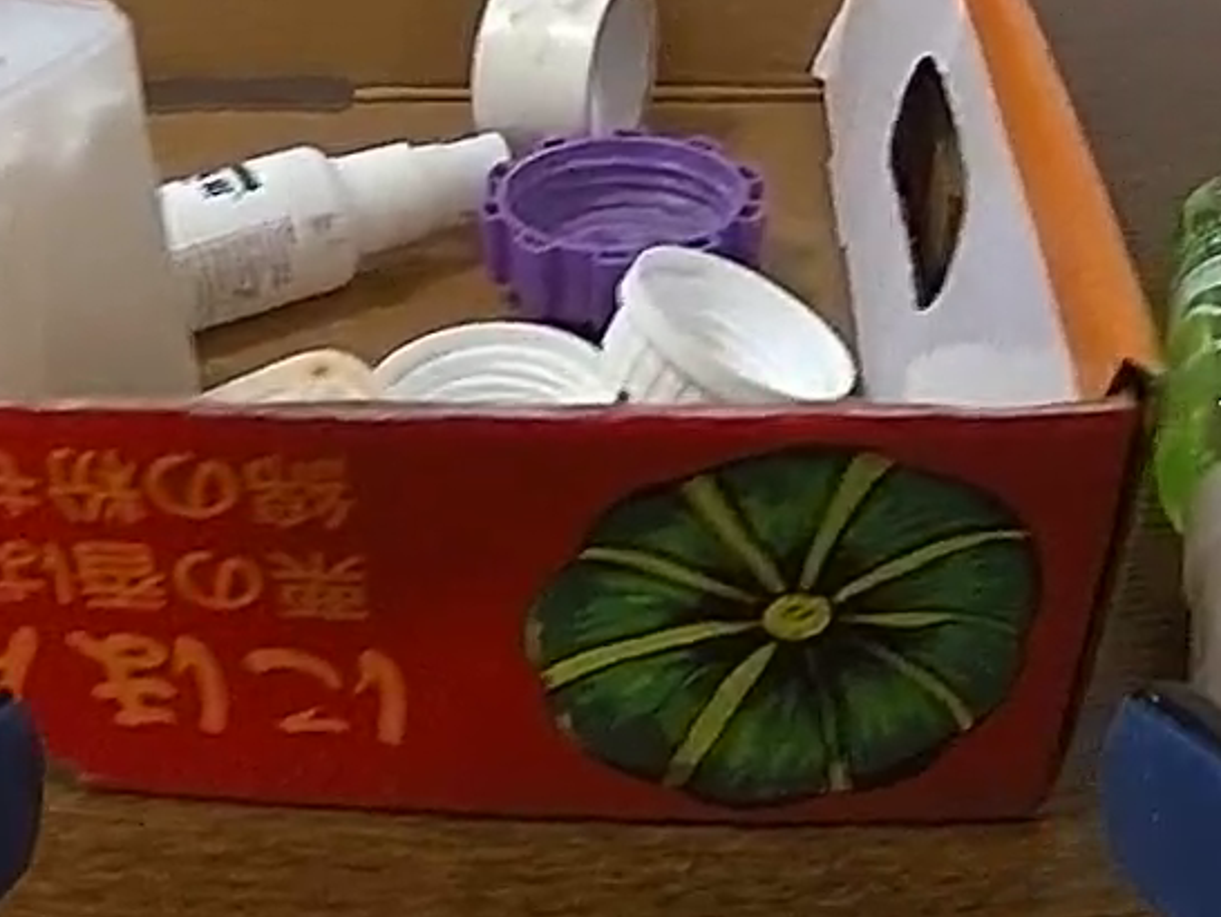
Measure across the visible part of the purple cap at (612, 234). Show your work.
Physical span ≈ 5.1 cm
Edges: (483, 244), (766, 223)
Span in pixels = √((766 − 483)² + (244 − 223)²) = 284 px
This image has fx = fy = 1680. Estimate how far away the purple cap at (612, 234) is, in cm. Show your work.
Distance from the camera = focal length × physical span ÷ span in pixels = 1680 × 5.1 ÷ 284 = 30.2 cm
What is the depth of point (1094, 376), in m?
0.179
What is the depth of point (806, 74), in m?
0.385
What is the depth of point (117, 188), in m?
0.236
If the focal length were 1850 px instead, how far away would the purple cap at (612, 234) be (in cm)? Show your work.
Distance from the camera = focal length × physical span ÷ span in pixels = 1850 × 5.1 ÷ 284 = 33.2 cm
